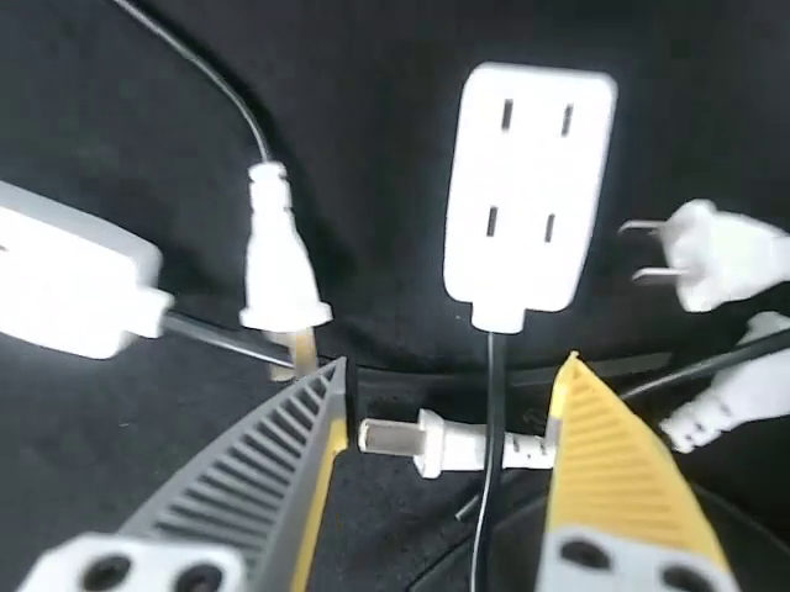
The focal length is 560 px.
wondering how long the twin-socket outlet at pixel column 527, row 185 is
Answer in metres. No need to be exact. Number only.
0.06
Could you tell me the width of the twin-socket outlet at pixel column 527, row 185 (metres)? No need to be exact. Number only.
0.03
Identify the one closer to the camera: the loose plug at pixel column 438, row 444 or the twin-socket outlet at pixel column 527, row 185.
twin-socket outlet
